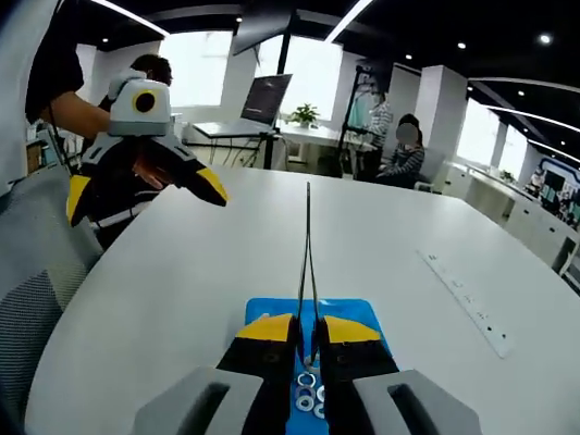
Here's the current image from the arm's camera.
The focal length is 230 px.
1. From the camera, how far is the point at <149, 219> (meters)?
That's 0.39 meters.
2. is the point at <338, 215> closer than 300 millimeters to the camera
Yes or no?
no
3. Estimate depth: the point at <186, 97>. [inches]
Close to 150 inches.
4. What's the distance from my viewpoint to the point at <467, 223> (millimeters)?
I'd estimate 605 millimeters.
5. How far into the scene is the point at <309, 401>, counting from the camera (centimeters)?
Around 15 centimeters.
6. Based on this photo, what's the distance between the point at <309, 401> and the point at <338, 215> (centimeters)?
Approximately 41 centimeters.
